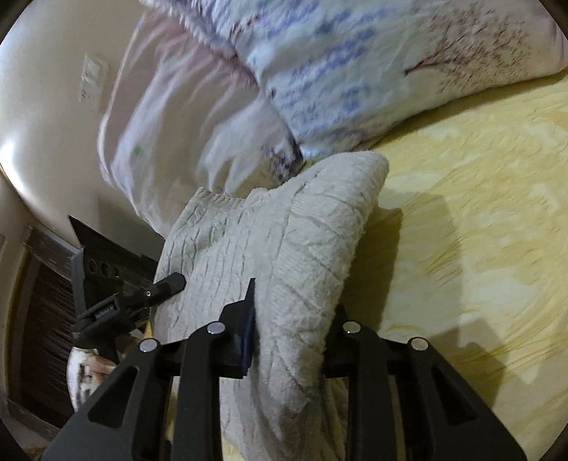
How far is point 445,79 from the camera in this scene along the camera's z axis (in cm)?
12.2

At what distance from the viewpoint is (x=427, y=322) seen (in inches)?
4.19

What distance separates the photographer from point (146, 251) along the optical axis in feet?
3.12

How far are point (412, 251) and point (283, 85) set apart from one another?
193 millimetres

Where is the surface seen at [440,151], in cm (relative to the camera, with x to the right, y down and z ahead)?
(12.8, -6.5, 14.5)

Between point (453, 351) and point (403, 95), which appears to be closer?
point (453, 351)

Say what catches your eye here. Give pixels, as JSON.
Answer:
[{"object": "bedspread", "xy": [489, 229]}]

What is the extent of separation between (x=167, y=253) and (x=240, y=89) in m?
0.22

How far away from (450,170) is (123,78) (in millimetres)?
422

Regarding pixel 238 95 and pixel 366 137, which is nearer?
pixel 366 137

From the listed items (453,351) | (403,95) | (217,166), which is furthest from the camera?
(217,166)

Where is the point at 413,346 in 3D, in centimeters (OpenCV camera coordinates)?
(4.9, 4.4, 6.7)

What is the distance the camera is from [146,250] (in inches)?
37.41

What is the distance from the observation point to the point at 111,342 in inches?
6.96

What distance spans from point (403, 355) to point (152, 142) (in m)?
0.38

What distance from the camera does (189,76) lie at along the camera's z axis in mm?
225

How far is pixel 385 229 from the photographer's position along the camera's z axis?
162 mm

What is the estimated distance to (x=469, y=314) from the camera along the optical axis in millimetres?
88
